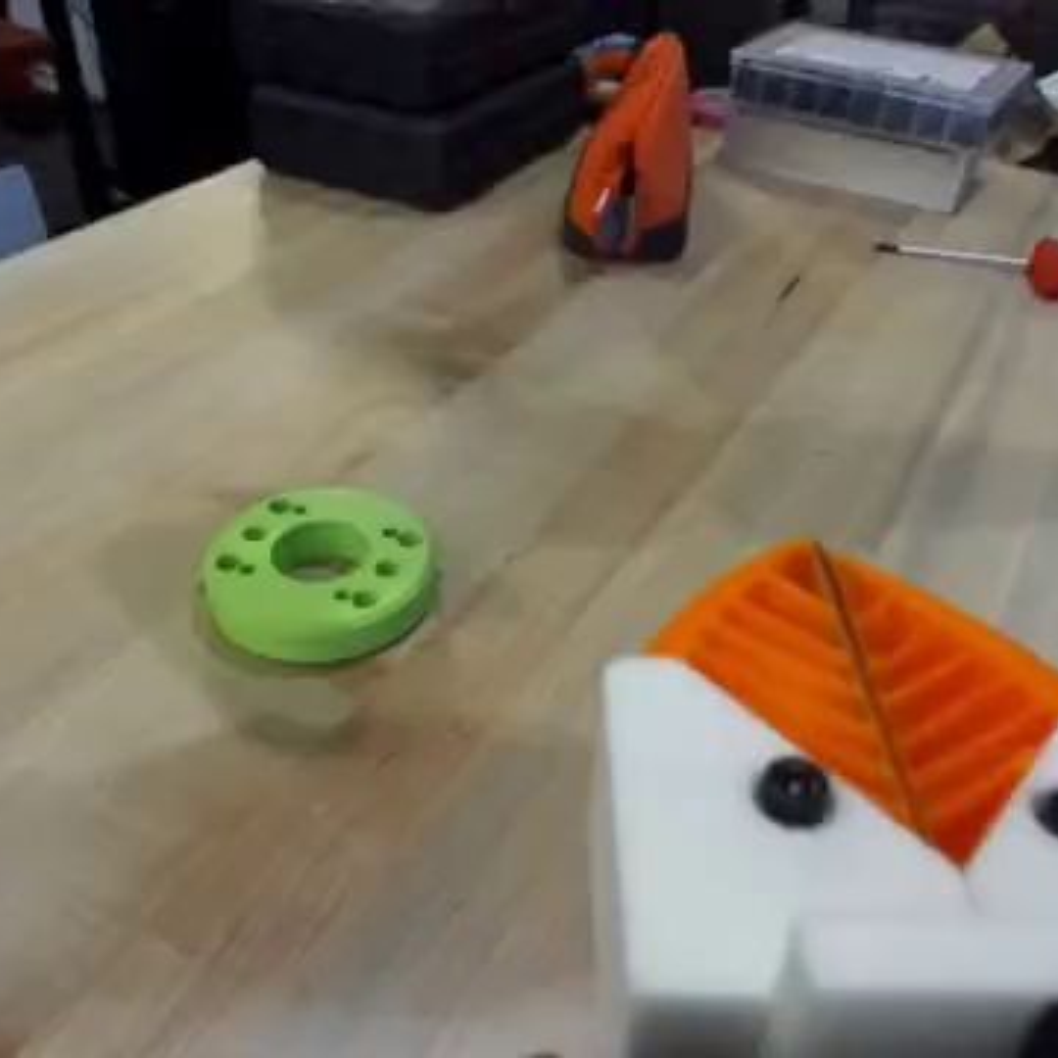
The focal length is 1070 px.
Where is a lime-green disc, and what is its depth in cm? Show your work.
Location: (318, 559)
Opposite edges: (201, 576), (436, 576)
Size in pixels = 436 − 201 = 235 px
Real size ≈ 8.8 cm
Distance = focal length × real size / size in pixels = 1070 × 8.8 / 235 = 40.1 cm
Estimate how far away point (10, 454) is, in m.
0.494
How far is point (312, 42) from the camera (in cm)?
71.5
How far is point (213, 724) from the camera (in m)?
0.372
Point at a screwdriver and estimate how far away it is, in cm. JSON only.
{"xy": [1044, 265], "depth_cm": 68.1}
